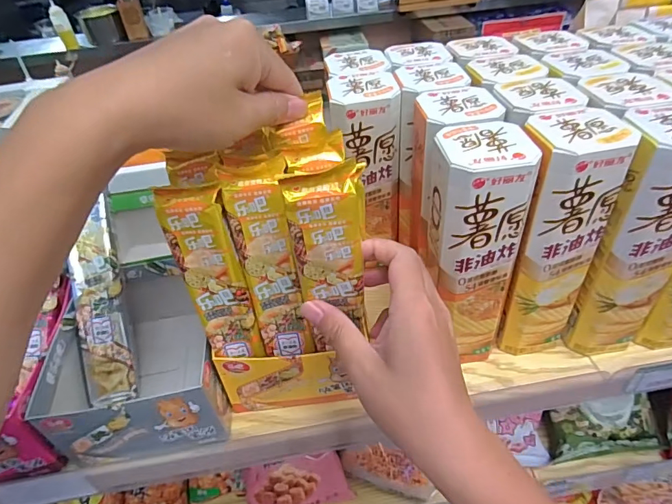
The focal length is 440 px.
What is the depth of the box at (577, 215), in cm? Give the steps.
Opposite edges: (582, 108), (552, 345)
True span: about 19.5 cm
Span in the image = sqrt((582 - 552)^2 + (345 - 108)^2) = 239 px
Depth = focal length * true span / span in the image = 440 * 19.5 / 239 = 35.9 cm
